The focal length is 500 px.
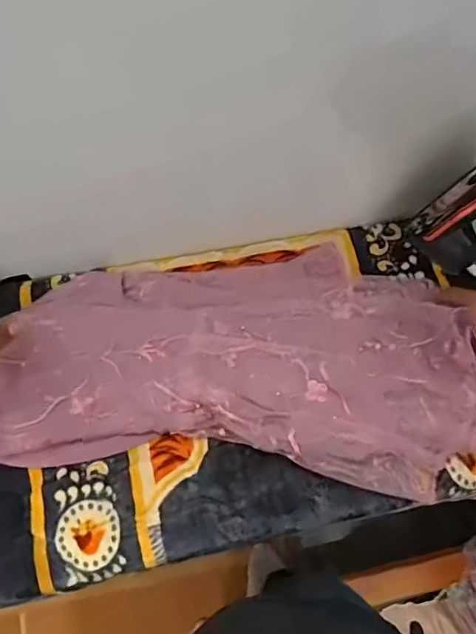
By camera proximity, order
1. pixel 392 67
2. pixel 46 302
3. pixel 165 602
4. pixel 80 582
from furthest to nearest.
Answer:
pixel 165 602 → pixel 392 67 → pixel 46 302 → pixel 80 582

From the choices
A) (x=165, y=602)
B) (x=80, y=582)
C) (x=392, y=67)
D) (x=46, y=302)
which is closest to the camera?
(x=80, y=582)

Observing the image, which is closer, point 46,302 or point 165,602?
point 46,302

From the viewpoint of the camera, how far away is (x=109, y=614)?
1.44m

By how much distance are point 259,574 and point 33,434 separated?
102.5 centimetres

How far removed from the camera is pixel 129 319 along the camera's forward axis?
0.68m

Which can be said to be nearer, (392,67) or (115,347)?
(115,347)

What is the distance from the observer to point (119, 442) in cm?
62.7

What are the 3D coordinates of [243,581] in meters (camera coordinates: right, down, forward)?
(0.017, 0.816, 1.500)

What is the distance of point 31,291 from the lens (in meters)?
0.73

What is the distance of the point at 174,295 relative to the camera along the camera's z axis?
2.323ft

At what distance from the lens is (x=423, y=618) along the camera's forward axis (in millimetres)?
939

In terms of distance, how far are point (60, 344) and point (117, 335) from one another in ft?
0.24

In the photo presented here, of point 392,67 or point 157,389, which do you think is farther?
point 392,67

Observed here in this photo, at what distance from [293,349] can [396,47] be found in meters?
0.46

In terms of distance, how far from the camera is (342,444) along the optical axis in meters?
0.61

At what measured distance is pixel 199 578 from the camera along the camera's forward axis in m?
1.52

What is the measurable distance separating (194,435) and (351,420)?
0.20 meters

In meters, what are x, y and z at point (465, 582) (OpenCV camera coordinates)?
(0.460, 0.539, 0.978)

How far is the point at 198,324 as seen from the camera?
0.66 m

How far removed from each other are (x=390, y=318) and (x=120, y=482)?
41.2cm

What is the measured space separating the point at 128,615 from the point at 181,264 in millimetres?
1217

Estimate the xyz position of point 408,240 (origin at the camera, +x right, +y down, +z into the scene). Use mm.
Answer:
(260, -115, 770)
